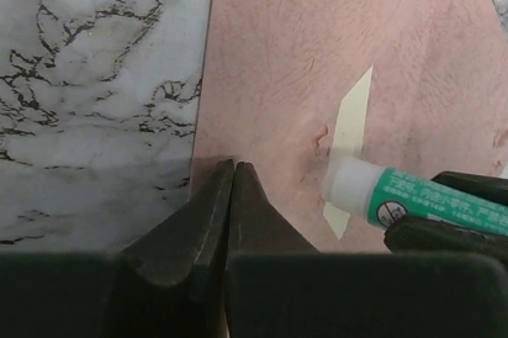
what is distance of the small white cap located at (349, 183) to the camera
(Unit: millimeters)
~151mm.
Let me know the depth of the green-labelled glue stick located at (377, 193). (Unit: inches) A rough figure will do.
~6in.
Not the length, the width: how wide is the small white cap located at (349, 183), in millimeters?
~15mm.
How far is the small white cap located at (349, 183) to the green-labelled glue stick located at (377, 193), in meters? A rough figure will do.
~0.01m.
